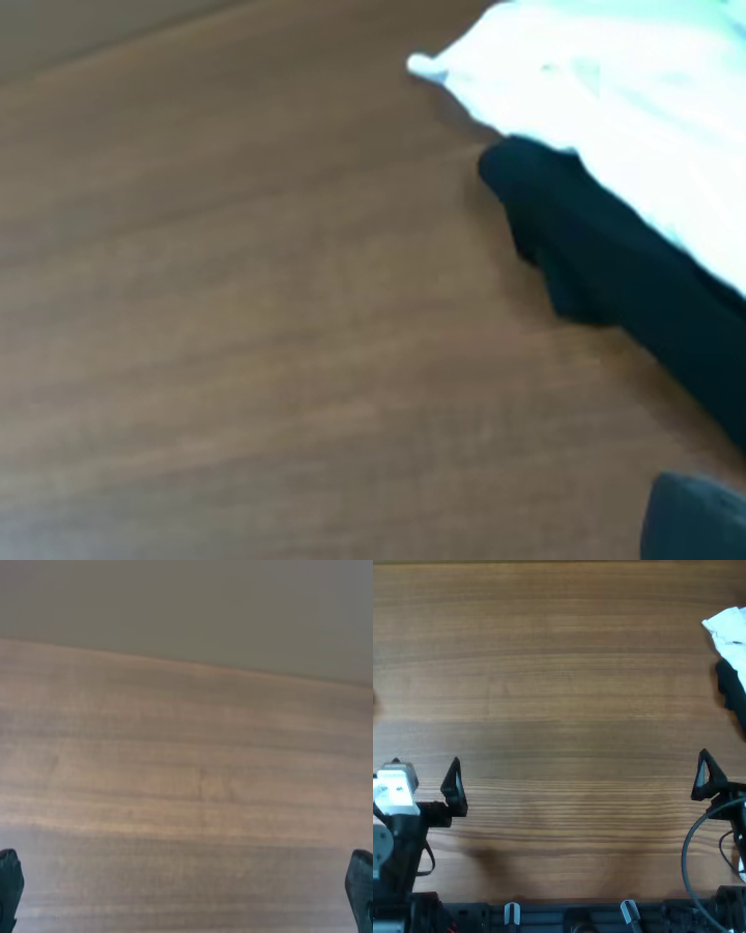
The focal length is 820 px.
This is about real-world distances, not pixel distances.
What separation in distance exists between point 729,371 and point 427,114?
211 mm

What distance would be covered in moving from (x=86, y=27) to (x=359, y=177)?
292mm

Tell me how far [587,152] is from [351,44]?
0.203 meters

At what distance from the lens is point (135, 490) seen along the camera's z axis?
0.320m

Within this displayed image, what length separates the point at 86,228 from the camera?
444mm

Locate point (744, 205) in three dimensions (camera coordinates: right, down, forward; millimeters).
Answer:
(136, -28, 319)

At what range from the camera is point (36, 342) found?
1.282 ft

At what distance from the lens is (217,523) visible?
0.991 ft

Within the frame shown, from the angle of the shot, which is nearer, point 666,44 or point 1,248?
point 666,44

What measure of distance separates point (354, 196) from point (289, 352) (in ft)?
0.313

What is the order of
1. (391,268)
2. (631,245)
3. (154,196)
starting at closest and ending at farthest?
(631,245) < (391,268) < (154,196)

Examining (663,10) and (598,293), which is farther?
(663,10)

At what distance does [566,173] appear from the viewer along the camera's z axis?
1.152ft

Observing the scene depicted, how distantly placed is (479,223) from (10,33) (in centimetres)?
40.3

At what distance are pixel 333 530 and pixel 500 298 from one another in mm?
114

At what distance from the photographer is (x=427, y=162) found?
0.408 metres

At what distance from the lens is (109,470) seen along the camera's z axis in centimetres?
32.9

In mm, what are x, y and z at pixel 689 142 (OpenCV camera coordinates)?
(127, -56, 344)

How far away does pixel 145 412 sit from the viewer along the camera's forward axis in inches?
13.58

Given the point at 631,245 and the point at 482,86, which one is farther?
the point at 482,86

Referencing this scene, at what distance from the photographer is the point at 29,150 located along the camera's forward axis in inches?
20.50

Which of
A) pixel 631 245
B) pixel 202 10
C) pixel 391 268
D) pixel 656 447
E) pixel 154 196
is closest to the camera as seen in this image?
pixel 656 447

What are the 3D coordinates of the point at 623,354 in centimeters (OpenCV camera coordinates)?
(8.9, 2.6, 31.1)
